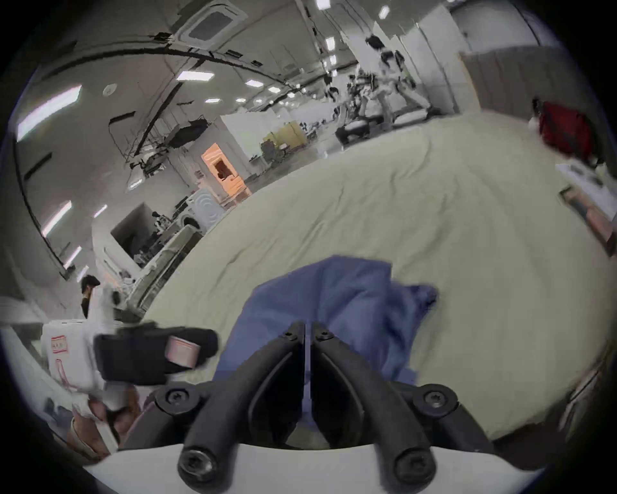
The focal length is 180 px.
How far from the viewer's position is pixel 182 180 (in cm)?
646.3

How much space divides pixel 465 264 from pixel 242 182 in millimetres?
8201

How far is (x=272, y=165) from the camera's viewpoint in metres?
6.561

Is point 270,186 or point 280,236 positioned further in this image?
point 270,186

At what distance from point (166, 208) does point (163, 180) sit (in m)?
1.356

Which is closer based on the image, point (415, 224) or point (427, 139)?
point (415, 224)

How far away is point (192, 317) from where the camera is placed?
38.8 cm

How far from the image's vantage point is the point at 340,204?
428mm

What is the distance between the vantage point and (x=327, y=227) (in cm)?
37.6

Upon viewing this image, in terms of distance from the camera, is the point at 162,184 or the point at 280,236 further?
the point at 162,184

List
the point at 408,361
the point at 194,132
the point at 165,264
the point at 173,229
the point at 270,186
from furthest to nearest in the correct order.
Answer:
the point at 194,132 > the point at 173,229 > the point at 165,264 > the point at 270,186 > the point at 408,361

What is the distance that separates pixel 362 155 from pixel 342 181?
253 mm

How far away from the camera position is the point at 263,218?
66.3cm

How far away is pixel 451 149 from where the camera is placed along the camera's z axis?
1.191ft

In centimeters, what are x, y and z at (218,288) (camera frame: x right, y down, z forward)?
(-22.9, 10.6, 42.0)

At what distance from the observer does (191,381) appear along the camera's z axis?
0.230 m

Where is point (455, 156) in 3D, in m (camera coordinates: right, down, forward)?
(0.378, -0.235, 0.330)

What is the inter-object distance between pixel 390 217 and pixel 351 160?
1.673ft

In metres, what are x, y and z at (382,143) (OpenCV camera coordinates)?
(0.334, -0.466, 0.693)

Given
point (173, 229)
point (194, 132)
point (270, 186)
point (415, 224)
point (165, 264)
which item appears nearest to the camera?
point (415, 224)

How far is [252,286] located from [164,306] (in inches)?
22.69

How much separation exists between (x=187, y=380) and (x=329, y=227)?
423 millimetres

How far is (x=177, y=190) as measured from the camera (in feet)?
20.397
